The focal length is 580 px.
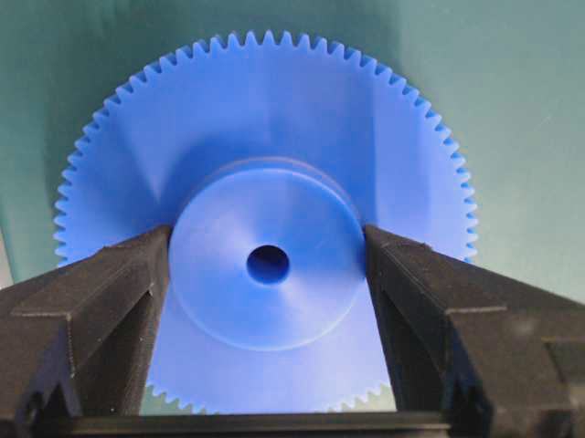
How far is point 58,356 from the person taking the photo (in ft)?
0.308

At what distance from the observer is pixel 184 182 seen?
167 mm

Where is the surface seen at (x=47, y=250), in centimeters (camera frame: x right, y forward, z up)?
(-7.6, 18.9, -1.1)

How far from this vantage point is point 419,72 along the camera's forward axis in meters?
0.170

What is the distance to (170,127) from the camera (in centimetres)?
16.2

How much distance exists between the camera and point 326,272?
16.8cm

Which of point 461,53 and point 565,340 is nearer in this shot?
point 565,340

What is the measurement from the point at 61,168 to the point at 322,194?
3.19 inches

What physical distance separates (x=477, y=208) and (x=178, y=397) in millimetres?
114

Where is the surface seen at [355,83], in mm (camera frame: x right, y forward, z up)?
(20, 162, 37)

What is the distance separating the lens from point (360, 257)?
167 millimetres

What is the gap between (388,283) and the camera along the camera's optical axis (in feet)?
0.470

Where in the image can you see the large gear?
[266,229]

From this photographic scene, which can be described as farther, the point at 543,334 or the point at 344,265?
the point at 344,265

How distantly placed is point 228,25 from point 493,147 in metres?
0.088

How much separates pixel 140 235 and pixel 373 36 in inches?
3.40

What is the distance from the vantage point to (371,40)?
0.166 meters

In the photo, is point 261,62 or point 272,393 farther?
point 272,393
